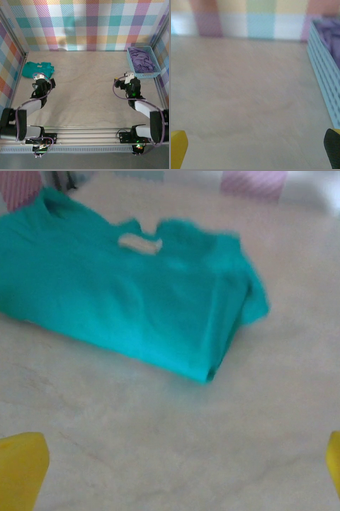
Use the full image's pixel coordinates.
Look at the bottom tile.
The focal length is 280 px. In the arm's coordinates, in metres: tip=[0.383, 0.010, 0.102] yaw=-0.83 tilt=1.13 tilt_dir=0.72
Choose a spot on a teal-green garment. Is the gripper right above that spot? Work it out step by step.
Teal-green garment: pixel (117, 305)
Going straight down, the gripper lands at: (178, 498)
Gap right in the picture: about -0.046 m
Gap up in the picture: about 0.115 m
Picture right, in the arm's axes = (cos(yaw), sin(yaw)) = (cos(-0.83), sin(-0.83)) = (0.675, -0.738)
Picture up, in the arm's axes = (-sin(yaw), cos(yaw)) = (0.738, 0.675)
Move = gap right * picture right + gap up * picture up = -0.046 * (0.675, -0.738) + 0.115 * (0.738, 0.675) = (0.054, 0.112) m
New position = tip + move = (0.383, 0.010) + (0.054, 0.112) = (0.437, 0.122) m
Distance to move = sqrt(0.054^2 + 0.112^2) = 0.124 m
Lined up (within 0.02 m)? 0.124 >= 0.02, so no
